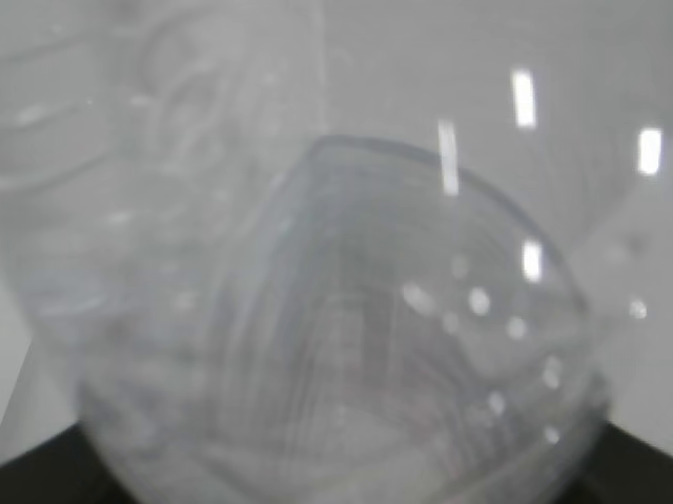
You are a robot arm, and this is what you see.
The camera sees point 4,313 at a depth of 36 centimetres.
